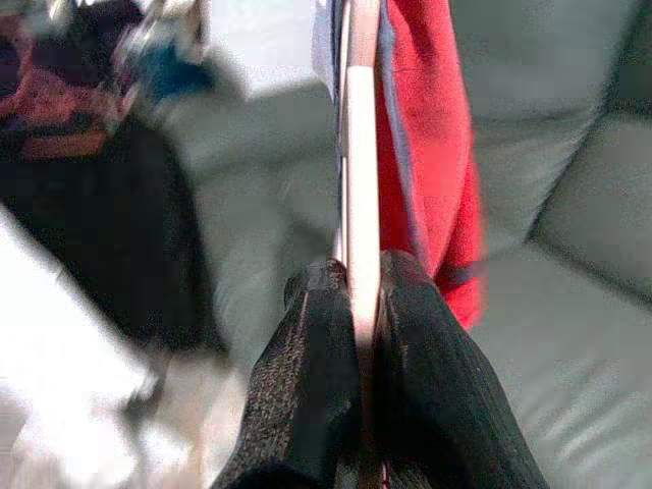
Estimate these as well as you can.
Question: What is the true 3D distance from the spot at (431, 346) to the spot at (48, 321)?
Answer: 71.1 centimeters

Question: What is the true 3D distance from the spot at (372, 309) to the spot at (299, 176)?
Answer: 85.8 centimeters

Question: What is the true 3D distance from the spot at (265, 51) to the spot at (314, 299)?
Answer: 98.6 centimeters

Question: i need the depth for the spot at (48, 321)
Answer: 61.7 centimeters

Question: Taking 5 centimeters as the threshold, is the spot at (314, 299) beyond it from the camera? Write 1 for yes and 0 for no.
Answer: 1

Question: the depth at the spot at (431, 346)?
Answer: 6.3 centimeters

